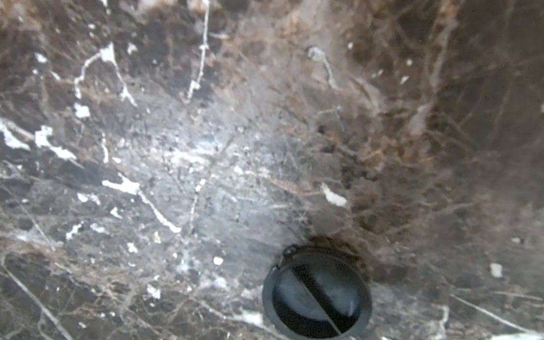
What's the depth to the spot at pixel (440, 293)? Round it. I'd say 4 inches.
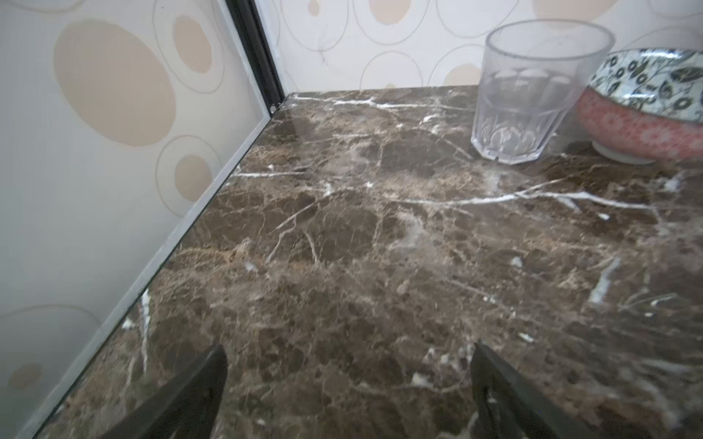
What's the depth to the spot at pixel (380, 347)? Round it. I'd say 6 inches.
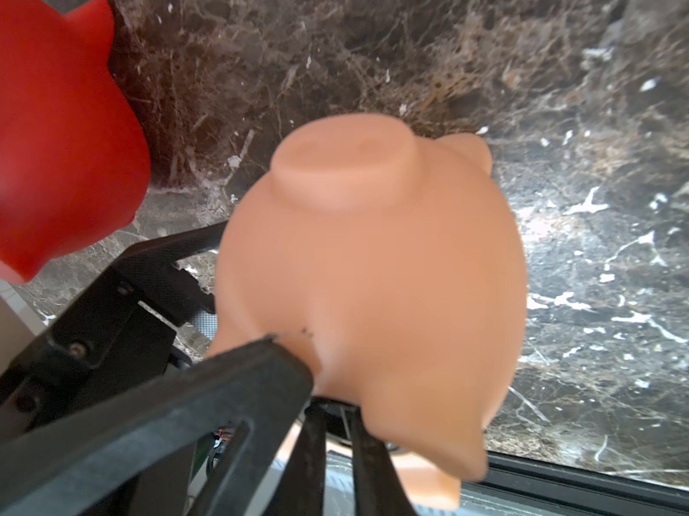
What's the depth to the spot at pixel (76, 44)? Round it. I'd say 5 inches.
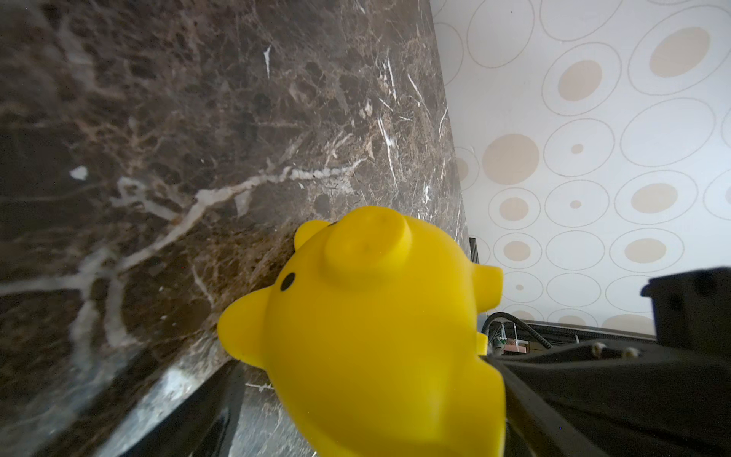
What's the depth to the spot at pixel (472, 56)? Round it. I'd say 19 inches.
